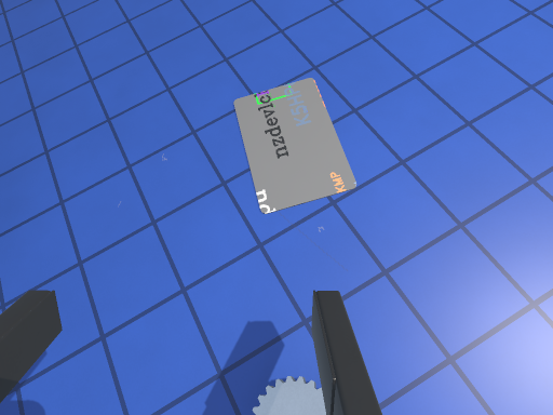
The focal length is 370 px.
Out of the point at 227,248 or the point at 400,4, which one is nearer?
the point at 227,248

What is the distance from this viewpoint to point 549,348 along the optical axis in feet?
0.507

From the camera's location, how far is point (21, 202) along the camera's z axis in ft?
0.750

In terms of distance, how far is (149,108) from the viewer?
0.249m

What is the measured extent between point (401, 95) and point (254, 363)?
17.1cm

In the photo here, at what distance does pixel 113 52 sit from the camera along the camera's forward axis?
0.280 m

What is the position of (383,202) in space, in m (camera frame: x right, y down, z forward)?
(0.056, -0.003, 0.194)

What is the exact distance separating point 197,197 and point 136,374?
94 millimetres

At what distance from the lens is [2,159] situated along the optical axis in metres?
0.247

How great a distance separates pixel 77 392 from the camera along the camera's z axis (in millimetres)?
173

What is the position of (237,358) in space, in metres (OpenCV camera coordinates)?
(-0.018, 0.069, 0.170)

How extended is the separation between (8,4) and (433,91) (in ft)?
1.204

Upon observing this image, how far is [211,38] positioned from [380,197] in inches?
6.84

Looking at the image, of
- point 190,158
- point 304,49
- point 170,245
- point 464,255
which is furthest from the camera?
point 304,49

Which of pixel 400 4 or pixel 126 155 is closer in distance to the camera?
pixel 126 155

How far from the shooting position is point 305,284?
181 mm

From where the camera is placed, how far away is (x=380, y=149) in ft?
0.685
